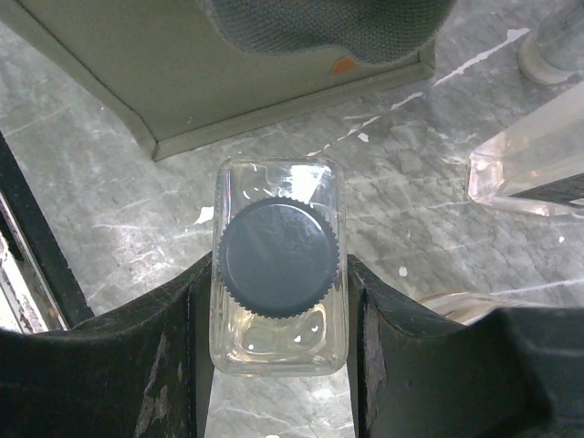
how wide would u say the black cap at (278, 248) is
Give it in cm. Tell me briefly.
To fit around the black cap at (278, 248), the fingers should spread 3.5 centimetres.

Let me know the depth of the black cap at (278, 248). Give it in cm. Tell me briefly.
From the lens, the black cap at (278, 248) is about 10.6 centimetres away.

